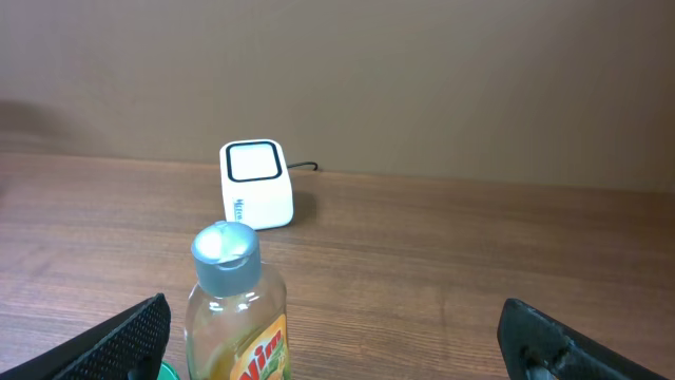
nearest pick (the point at <249, 16>, the point at <405, 174>): the point at <249, 16>
the point at <651, 341> z distance from camera: 12.1 in
the point at <312, 254> z-depth: 16.4 in
estimated depth of the point at <145, 99>: 24.6 in
depth to the point at <268, 304>: 6.8 in
depth to the point at <435, 130>: 22.5 in
range the point at <268, 304> to the point at <145, 99>: 23.3 in
Euclidean distance the point at <435, 130> to the point at <312, 254>: 12.1 in
